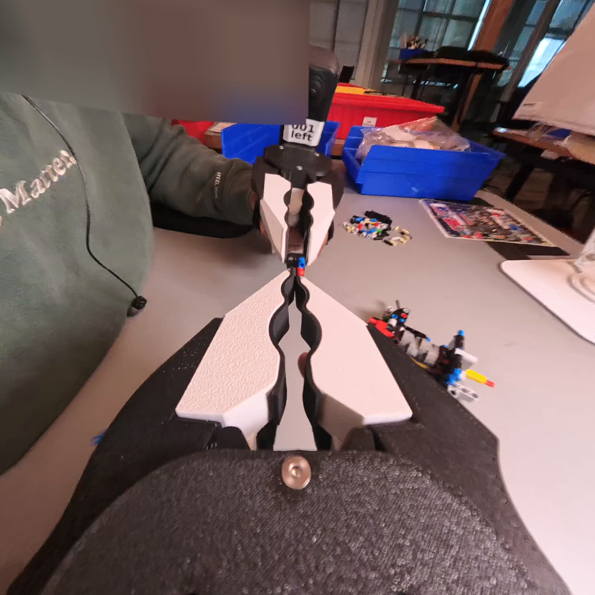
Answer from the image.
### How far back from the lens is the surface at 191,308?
Its depth is about 27.4 cm.

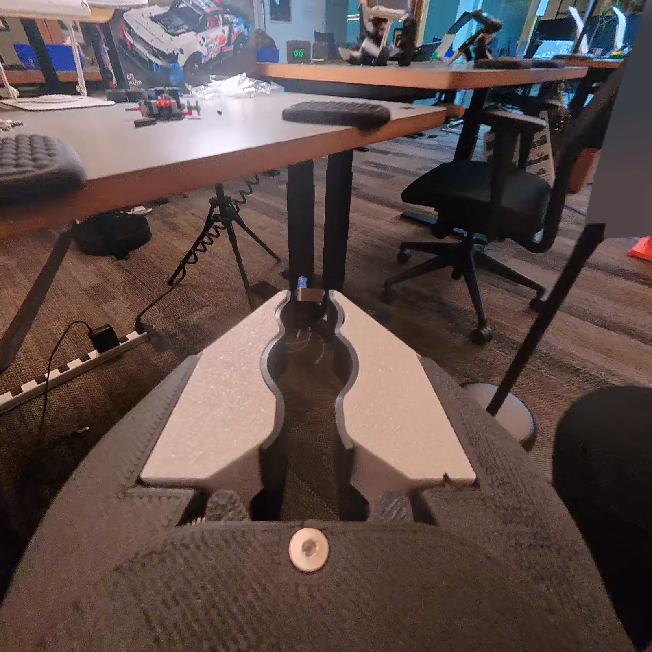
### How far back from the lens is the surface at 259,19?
Its depth is about 494.9 cm.

